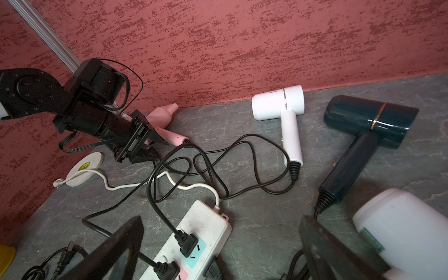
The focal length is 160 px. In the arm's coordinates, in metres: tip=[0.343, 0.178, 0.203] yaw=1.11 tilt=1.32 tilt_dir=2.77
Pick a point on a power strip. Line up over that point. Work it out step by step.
Power strip: at (206, 225)
Going straight down, the gripper lands: below the picture
Error right in the picture ≈ -0.081 m
Error up in the picture ≈ 0.067 m
Picture right, in the arm's axes = (cos(yaw), sin(yaw)) = (cos(1.11), sin(1.11)) = (0.445, 0.896)
Picture up, in the arm's axes = (-sin(yaw), cos(yaw)) = (-0.896, 0.445)
Move = error right × picture right + error up × picture up = -0.081 × (0.445, 0.896) + 0.067 × (-0.896, 0.445) = (-0.096, -0.043) m
Target = tip + move = (0.343, 0.178) + (-0.096, -0.043) = (0.247, 0.135) m
Distance to move = √((-0.096)² + (-0.043)²) = 0.105 m
Lined up before moving (within 0.02 m)? 0.105 ≥ 0.02, so no
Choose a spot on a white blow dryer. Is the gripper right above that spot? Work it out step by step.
White blow dryer: at (279, 104)
Going straight down, the gripper lands: below the picture
Error right in the picture ≈ 0.097 m
Error up in the picture ≈ 0.292 m
Picture right, in the arm's axes = (cos(yaw), sin(yaw)) = (cos(1.11), sin(1.11)) = (0.445, 0.896)
Picture up, in the arm's axes = (-sin(yaw), cos(yaw)) = (-0.896, 0.445)
Move = error right × picture right + error up × picture up = 0.097 × (0.445, 0.896) + 0.292 × (-0.896, 0.445) = (-0.218, 0.217) m
Target = tip + move = (0.343, 0.178) + (-0.218, 0.217) = (0.125, 0.395) m
Distance to move = √((-0.218)² + 0.217²) = 0.308 m
Lined up (within 0.02 m)? 0.308 ≥ 0.02, so no
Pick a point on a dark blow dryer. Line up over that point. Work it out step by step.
Dark blow dryer: at (368, 118)
Going straight down, the gripper lands: below the picture
Error right in the picture ≈ 0.219 m
Error up in the picture ≈ 0.186 m
Picture right, in the arm's axes = (cos(yaw), sin(yaw)) = (cos(1.11), sin(1.11)) = (0.445, 0.896)
Picture up, in the arm's axes = (-sin(yaw), cos(yaw)) = (-0.896, 0.445)
Move = error right × picture right + error up × picture up = 0.219 × (0.445, 0.896) + 0.186 × (-0.896, 0.445) = (-0.069, 0.279) m
Target = tip + move = (0.343, 0.178) + (-0.069, 0.279) = (0.274, 0.457) m
Distance to move = √((-0.069)² + 0.279²) = 0.287 m
Lined up before moving (within 0.02 m)? 0.287 ≥ 0.02, so no
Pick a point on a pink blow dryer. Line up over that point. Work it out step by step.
Pink blow dryer: at (167, 132)
Going straight down, the gripper lands: below the picture
Error right in the picture ≈ -0.221 m
Error up in the picture ≈ 0.324 m
Picture right, in the arm's axes = (cos(yaw), sin(yaw)) = (cos(1.11), sin(1.11)) = (0.445, 0.896)
Picture up, in the arm's axes = (-sin(yaw), cos(yaw)) = (-0.896, 0.445)
Move = error right × picture right + error up × picture up = -0.221 × (0.445, 0.896) + 0.324 × (-0.896, 0.445) = (-0.389, -0.054) m
Target = tip + move = (0.343, 0.178) + (-0.389, -0.054) = (-0.046, 0.124) m
Distance to move = √((-0.389)² + (-0.054)²) = 0.393 m
Lined up before moving (within 0.02 m)? 0.393 ≥ 0.02, so no
